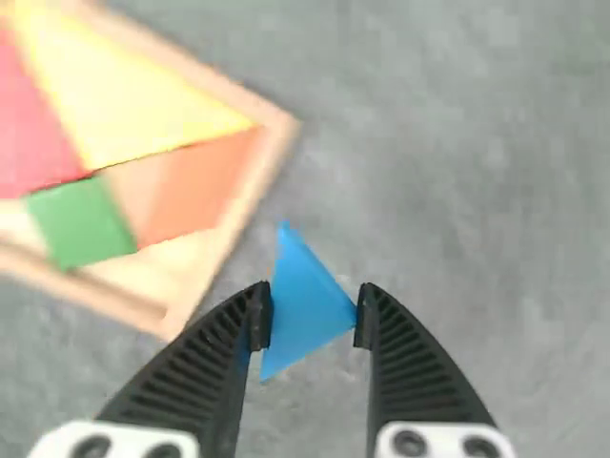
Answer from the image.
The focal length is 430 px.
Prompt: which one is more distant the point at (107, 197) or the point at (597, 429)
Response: The point at (597, 429) is farther.

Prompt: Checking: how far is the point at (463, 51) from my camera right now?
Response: Its depth is about 0.192 m.

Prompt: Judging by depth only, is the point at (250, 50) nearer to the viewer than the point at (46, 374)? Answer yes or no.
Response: Yes.

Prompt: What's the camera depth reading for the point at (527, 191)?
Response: Close to 0.217 m.

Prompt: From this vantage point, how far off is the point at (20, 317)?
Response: The depth is 0.209 m.

